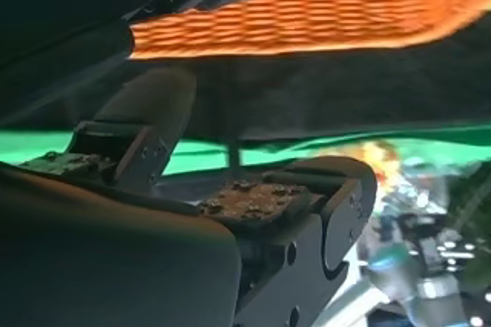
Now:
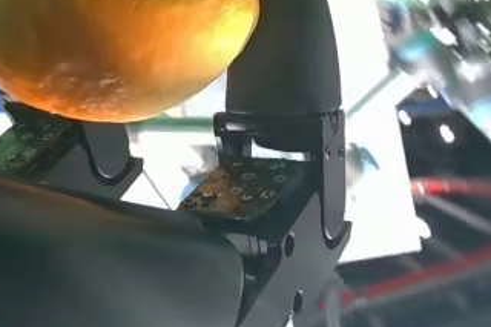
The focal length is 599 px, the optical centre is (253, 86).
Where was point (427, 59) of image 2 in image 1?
[397, 271]
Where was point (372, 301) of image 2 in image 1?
out of view
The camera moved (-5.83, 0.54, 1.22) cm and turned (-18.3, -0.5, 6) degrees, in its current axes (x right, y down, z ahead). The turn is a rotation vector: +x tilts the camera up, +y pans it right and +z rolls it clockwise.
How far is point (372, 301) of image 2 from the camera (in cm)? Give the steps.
In image 1: out of view, so can't triangulate
Estimated depth ≈ 440.6 cm
